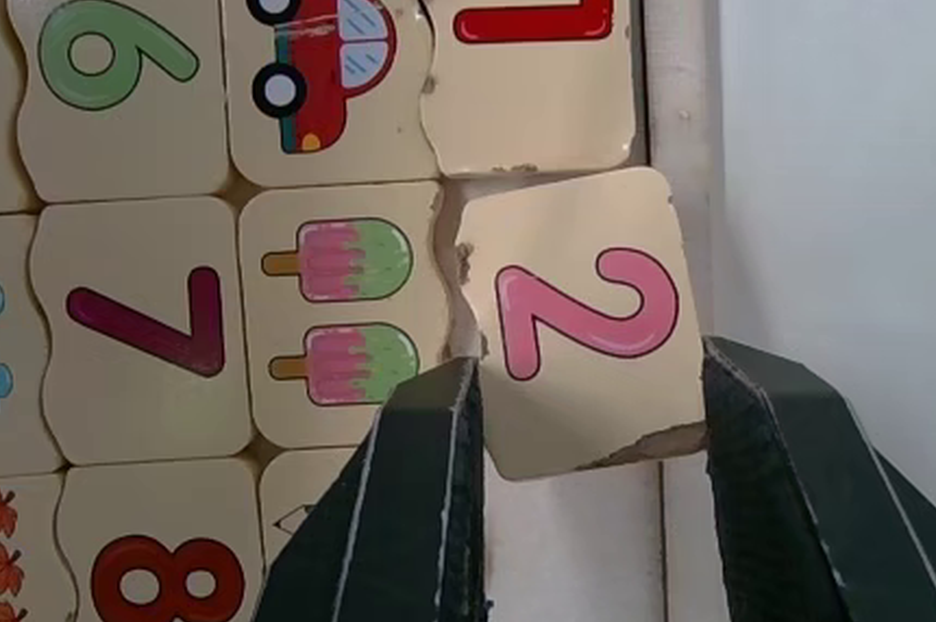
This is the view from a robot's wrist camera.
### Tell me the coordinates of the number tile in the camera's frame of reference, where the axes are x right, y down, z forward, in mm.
[8, -7, 102]

